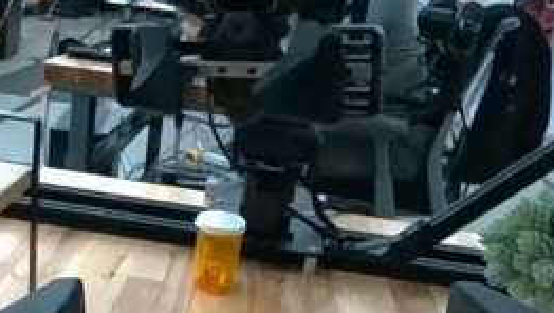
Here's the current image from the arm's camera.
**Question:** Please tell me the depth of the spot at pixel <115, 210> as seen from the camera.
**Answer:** Approximately 728 millimeters.

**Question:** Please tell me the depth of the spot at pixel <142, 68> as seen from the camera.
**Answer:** Approximately 438 millimeters.

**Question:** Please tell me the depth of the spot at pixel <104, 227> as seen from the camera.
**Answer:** Approximately 695 millimeters.

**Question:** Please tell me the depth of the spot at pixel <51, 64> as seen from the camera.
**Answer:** Approximately 1631 millimeters.

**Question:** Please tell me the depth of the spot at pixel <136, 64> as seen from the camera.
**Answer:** Approximately 440 millimeters.

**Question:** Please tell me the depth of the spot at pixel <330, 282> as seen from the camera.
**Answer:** Approximately 664 millimeters.

